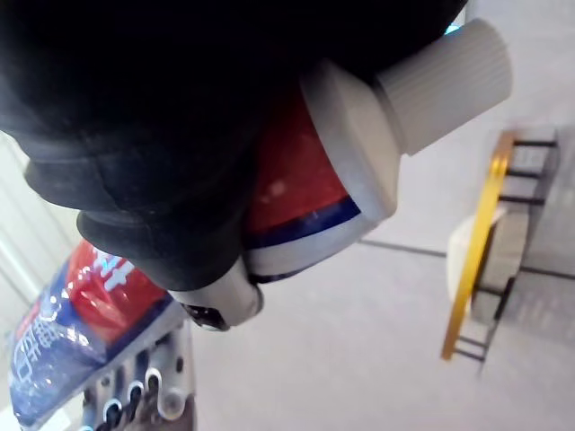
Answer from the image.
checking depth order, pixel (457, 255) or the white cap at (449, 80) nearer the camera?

the white cap at (449, 80)

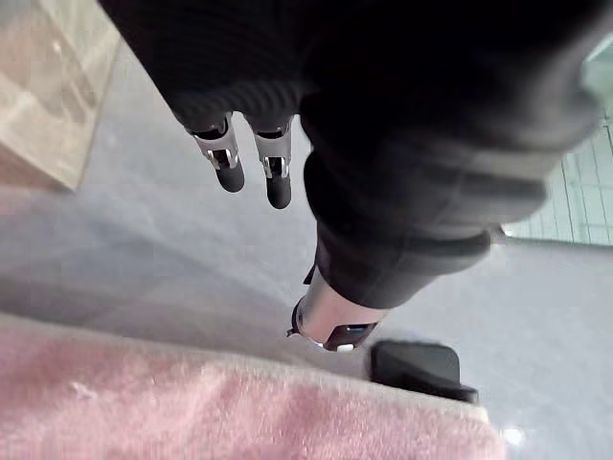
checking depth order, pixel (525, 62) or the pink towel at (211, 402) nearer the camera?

pixel (525, 62)

